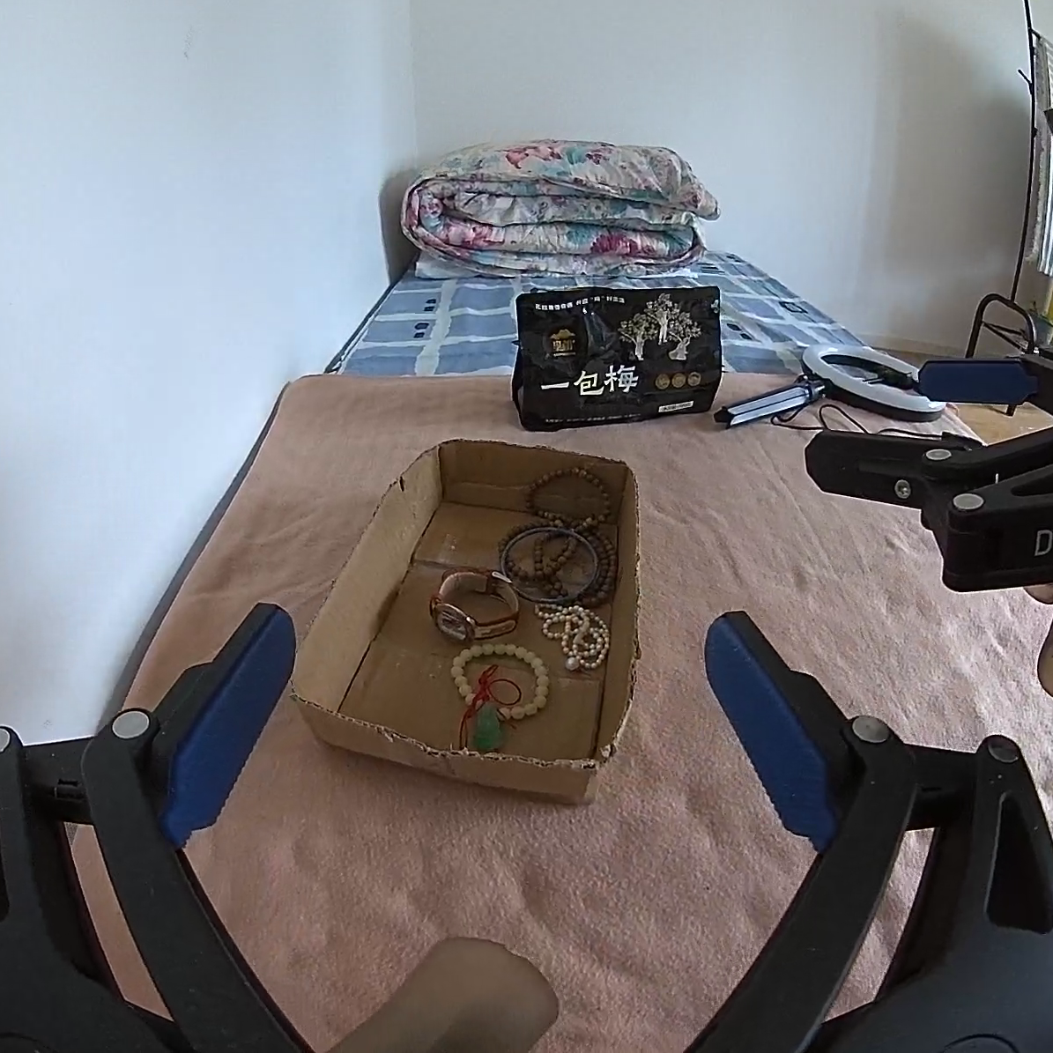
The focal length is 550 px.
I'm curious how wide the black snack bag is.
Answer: 145mm wide.
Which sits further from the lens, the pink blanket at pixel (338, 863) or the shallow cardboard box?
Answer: The shallow cardboard box is further.
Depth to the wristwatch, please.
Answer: Estimated at 343mm.
